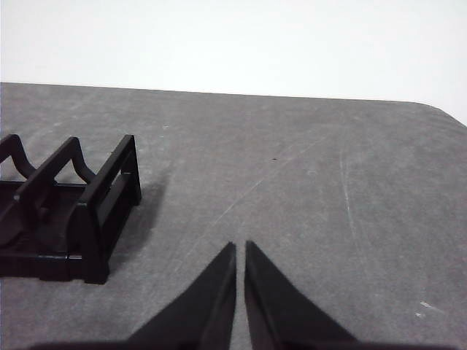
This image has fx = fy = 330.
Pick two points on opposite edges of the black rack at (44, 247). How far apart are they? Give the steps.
Physical size ≈ 13.0 cm
Edges: (69, 279), (70, 137)
Apparent size = √((70 − 69)² + (279 − 137)²) = 142 px
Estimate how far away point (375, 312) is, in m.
0.255
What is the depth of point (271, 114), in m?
0.614
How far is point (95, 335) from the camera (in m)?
0.227
